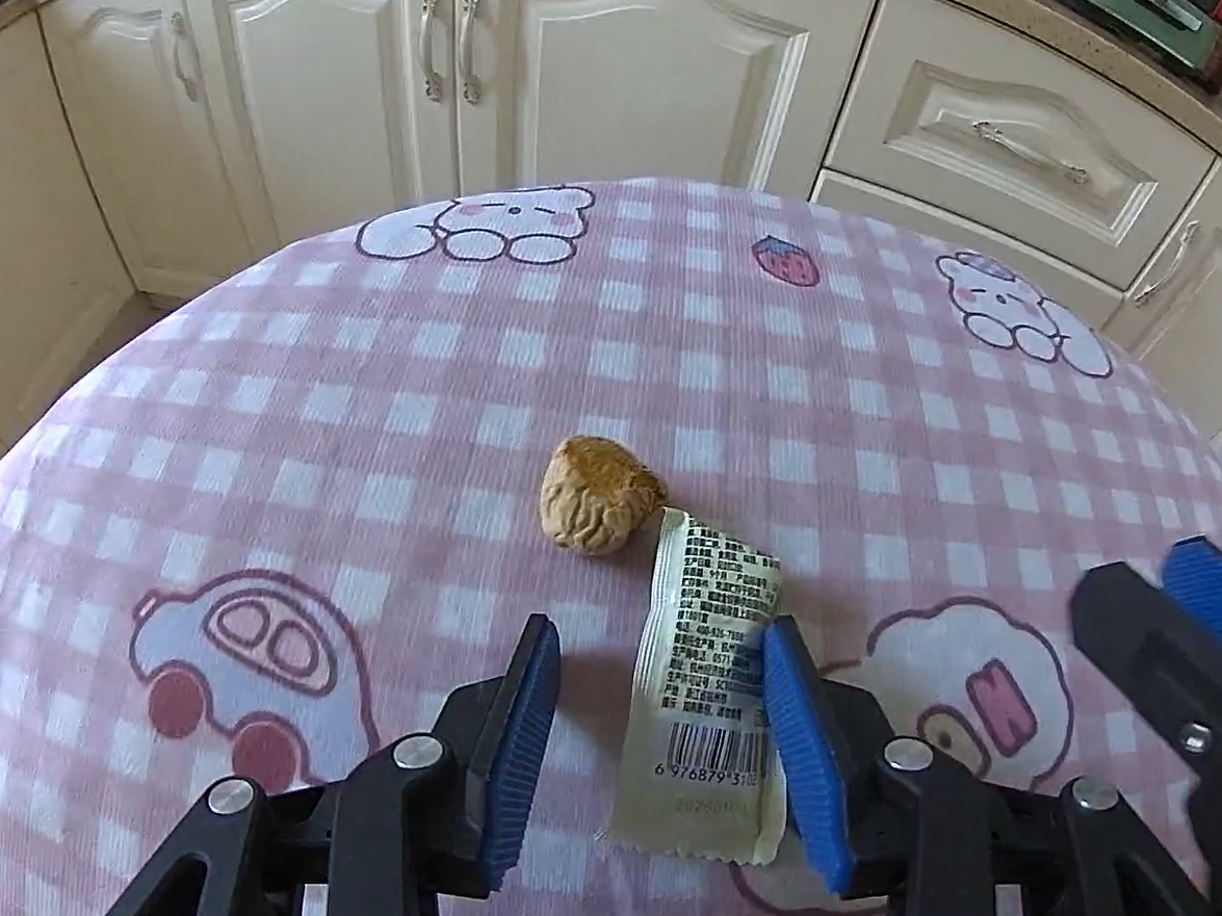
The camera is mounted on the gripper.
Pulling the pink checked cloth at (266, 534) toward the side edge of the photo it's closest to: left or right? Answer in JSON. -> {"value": "left"}
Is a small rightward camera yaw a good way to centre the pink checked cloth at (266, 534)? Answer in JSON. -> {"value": "no"}
